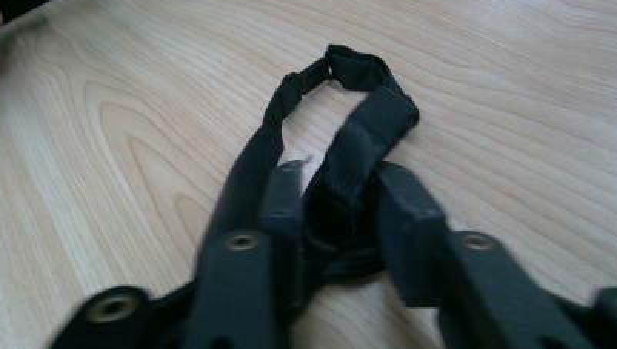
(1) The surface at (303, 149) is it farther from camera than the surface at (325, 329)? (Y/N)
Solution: Y
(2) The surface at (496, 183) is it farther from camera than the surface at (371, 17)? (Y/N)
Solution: N
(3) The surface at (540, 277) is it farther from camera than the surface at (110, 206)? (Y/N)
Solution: N
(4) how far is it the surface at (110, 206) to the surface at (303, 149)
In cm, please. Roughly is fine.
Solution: 8
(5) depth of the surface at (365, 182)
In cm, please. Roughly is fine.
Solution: 9
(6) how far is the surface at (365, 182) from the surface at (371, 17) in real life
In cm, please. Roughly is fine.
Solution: 13
